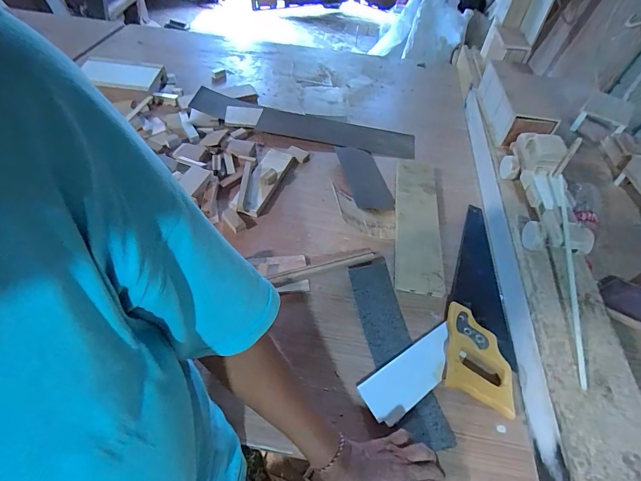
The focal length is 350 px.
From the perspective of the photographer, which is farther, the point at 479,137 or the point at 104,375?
the point at 479,137

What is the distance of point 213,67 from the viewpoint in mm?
1154

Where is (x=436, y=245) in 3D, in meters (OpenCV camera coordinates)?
(0.223, 0.010, 0.663)

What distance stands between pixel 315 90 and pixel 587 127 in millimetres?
788

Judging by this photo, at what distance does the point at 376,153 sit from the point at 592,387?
624 mm

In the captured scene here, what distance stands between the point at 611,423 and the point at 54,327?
576 millimetres

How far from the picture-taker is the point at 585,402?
43.3 cm

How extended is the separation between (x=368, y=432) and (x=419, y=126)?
2.548ft

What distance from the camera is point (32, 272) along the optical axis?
0.145 metres

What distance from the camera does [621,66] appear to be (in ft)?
3.916

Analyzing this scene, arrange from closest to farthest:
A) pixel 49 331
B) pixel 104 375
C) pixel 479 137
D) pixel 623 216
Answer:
pixel 49 331
pixel 104 375
pixel 623 216
pixel 479 137

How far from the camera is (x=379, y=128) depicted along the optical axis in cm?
93.7

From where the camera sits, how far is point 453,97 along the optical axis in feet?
3.496

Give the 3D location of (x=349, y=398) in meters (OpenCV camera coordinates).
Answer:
(0.041, 0.223, 0.487)

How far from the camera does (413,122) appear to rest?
37.80 inches

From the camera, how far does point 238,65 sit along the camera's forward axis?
1.167 meters

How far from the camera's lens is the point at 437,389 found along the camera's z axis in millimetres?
497

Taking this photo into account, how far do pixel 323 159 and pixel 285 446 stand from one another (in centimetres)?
59.6

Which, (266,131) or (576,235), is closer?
(576,235)

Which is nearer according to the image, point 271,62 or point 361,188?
point 361,188

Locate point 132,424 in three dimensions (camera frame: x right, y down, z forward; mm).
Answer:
(-110, 107, 201)

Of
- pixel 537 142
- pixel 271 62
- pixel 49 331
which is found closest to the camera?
pixel 49 331

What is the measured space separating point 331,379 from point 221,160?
55.2 centimetres
